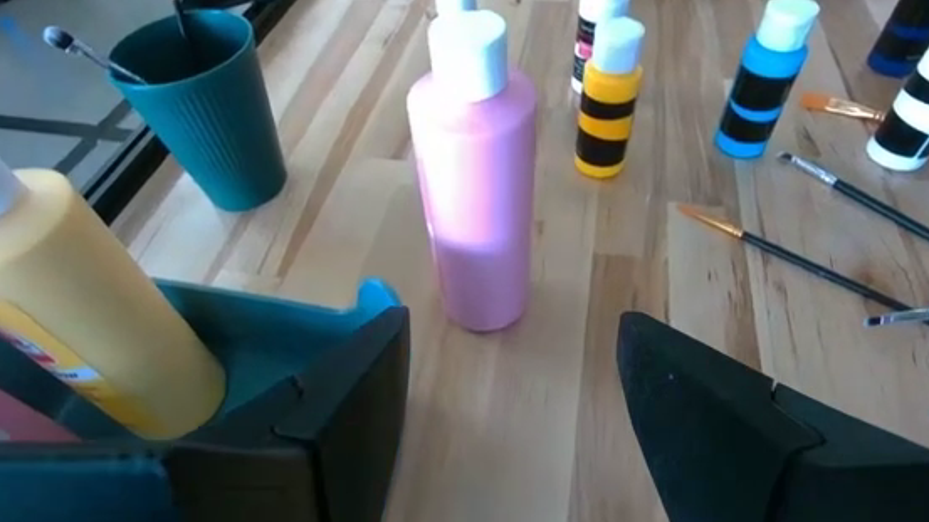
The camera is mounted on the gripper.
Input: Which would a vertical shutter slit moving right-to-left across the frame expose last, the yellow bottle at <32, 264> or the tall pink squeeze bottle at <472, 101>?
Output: the yellow bottle
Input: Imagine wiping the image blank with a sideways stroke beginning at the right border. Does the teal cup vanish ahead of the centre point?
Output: no
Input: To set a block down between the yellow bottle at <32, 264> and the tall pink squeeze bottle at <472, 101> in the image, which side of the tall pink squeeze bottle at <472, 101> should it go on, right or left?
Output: left
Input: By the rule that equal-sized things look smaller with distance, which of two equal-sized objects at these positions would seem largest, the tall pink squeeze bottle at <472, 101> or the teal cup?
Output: the tall pink squeeze bottle
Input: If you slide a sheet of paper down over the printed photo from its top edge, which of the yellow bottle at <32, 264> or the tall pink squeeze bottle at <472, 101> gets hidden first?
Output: the tall pink squeeze bottle
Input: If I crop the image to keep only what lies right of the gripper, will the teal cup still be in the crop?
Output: no
